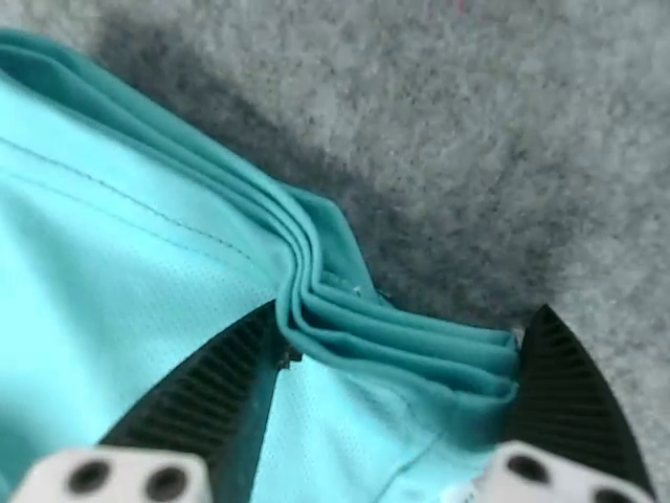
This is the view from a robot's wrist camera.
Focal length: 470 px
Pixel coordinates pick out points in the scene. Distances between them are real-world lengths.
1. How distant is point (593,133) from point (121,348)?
12.3 cm
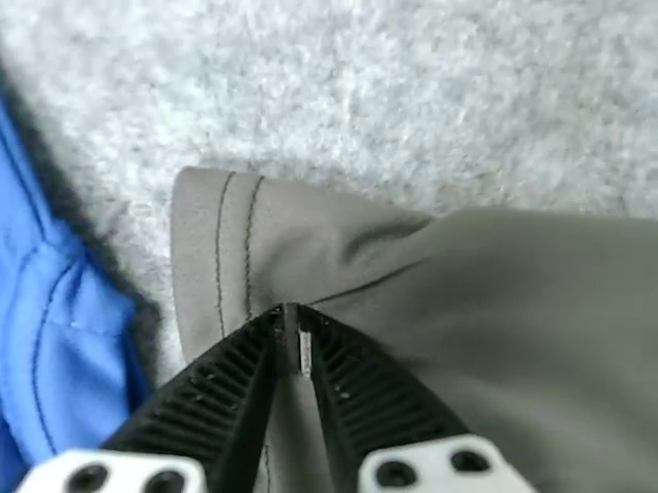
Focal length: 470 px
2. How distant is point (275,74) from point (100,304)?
7.7 cm
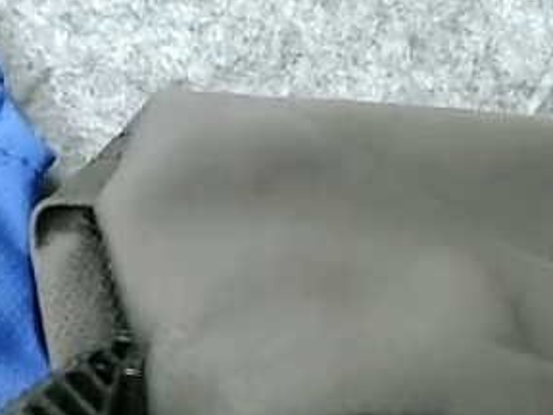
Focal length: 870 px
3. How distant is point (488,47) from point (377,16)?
2.3 cm
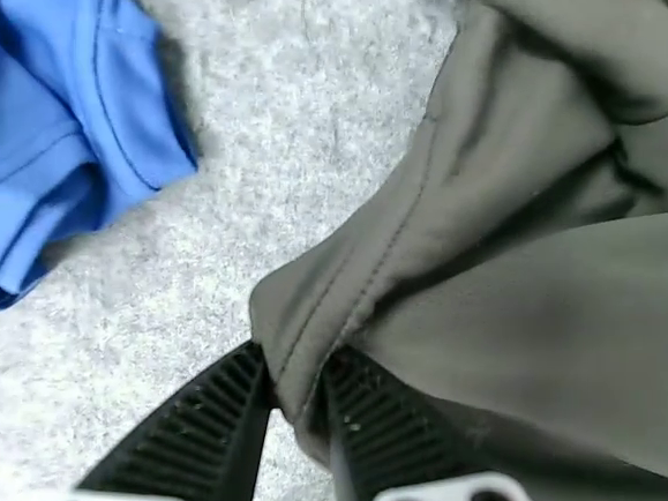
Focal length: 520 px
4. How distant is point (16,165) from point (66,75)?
3.2 cm
